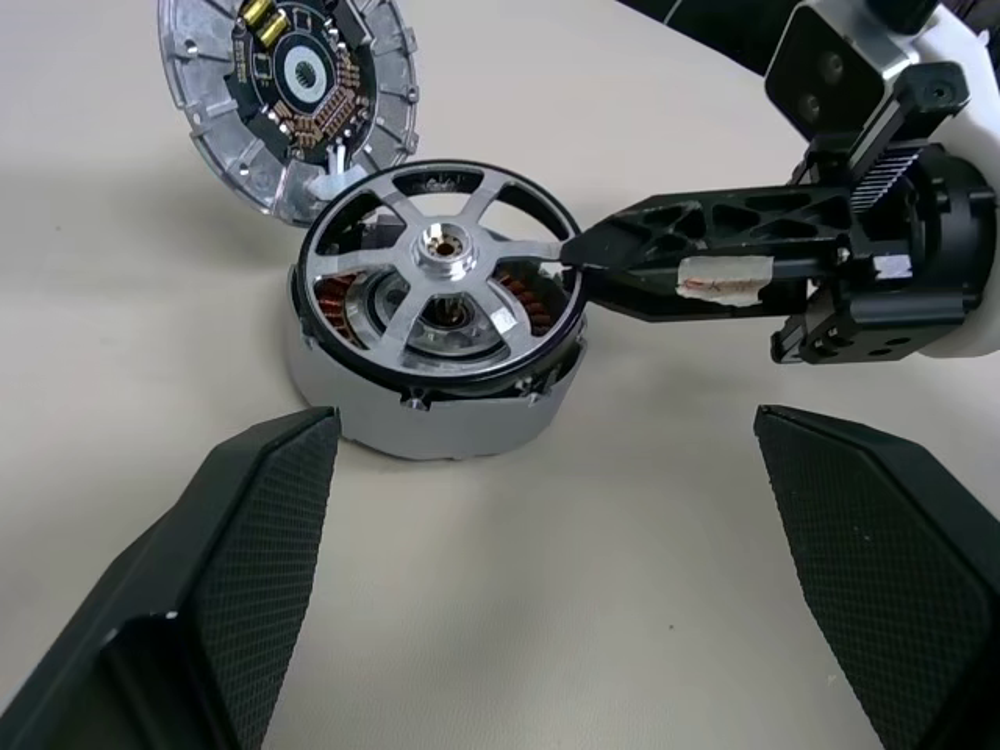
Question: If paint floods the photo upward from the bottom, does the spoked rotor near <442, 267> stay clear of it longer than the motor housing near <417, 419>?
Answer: Yes.

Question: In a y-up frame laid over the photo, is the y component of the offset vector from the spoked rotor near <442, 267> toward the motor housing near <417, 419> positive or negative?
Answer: Negative.

